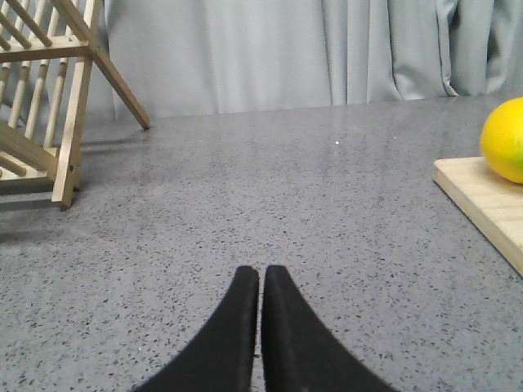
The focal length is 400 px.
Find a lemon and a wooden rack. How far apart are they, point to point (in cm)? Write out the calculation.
Lemon: pixel (502, 136), depth ≈ 30.0 cm
Wooden rack: pixel (28, 162), depth ≈ 35.4 cm
Offset in the image plane ≈ 38.1 cm
Depth offset = 35.4 - 30.0 = 5.4 cm
Straight-line distance = √(offset in the image plane² + depth offset²) = √(38.1² + 5.4²) = 38.5 cm
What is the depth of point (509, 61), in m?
0.646
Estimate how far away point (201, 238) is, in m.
0.318
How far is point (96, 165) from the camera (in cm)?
50.1
